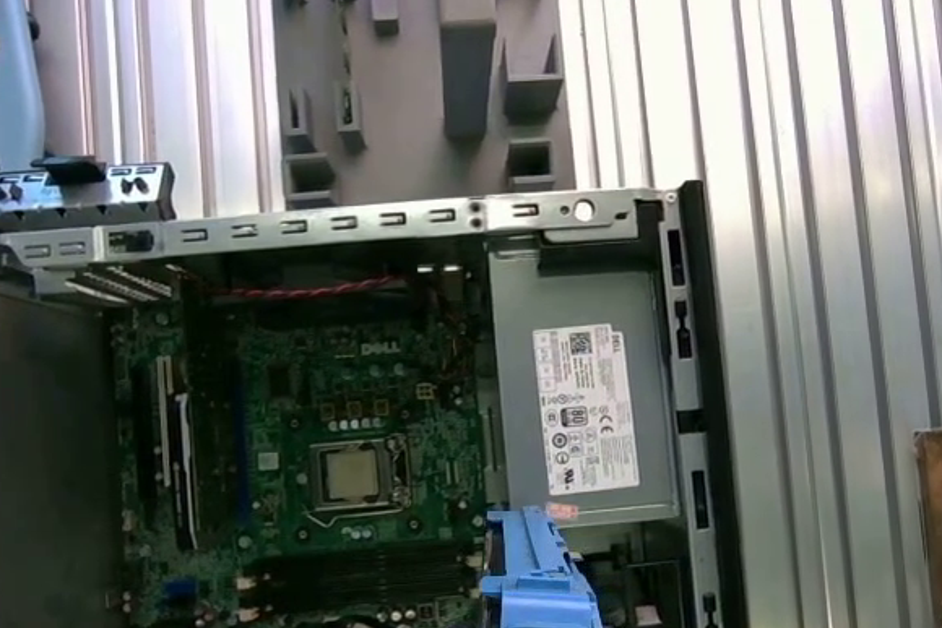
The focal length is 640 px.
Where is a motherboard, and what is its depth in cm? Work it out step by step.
Position in the image: (302, 468)
Opposite edges: (121, 478), (483, 461)
Span in the image = √((483 - 121)² + (478 - 461)²) = 362 px
Real span ≈ 24.3 cm
Depth = focal length · real span / span in the image = 640 · 24.3 / 362 = 43.0 cm
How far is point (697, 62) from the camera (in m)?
0.477
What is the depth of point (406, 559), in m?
0.428
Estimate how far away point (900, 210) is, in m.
0.479
